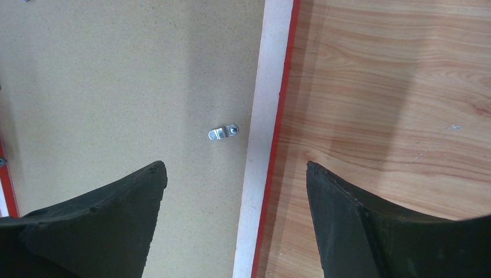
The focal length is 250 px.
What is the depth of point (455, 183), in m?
0.143
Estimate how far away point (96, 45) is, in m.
0.203
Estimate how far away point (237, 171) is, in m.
0.188
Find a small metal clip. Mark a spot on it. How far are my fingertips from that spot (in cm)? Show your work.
Where the fingertips would meet: pixel (232, 167), depth: about 14.9 cm
Small metal clip: pixel (219, 133), depth: about 18.2 cm
Forward = object depth - fingertip depth = 18.2 - 14.9 = 3.3 cm
Right of the fingertips: about -1.1 cm
Down from the fingertips: about -2.1 cm
Distance = sqrt(forward^2 + right^2 + down^2) = sqrt(3.3^2 + (-1.1)^2 + (-2.1)^2) = 4.1 cm
